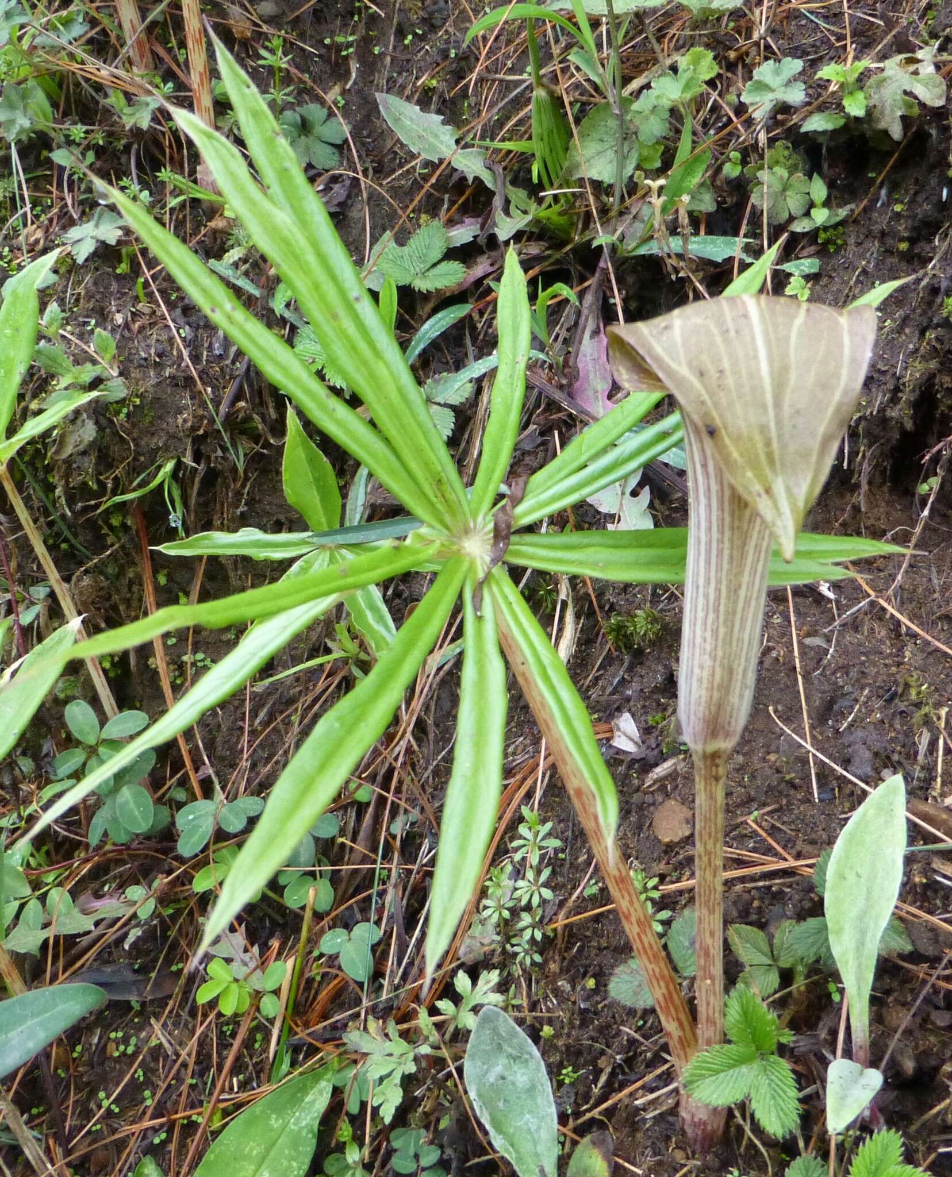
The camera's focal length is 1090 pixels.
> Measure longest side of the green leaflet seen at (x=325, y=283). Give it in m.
0.130 m end to end.
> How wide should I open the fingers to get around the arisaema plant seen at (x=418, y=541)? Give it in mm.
Just about 193 mm.
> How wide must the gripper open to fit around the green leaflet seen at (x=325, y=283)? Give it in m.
0.016 m, roughly.
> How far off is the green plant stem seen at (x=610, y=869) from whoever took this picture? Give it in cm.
The camera is 26.4 cm from the green plant stem seen at (x=610, y=869).
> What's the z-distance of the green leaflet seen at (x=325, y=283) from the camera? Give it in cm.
26.2 cm from the camera.
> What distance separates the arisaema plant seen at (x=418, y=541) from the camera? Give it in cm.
The depth is 26.4 cm.
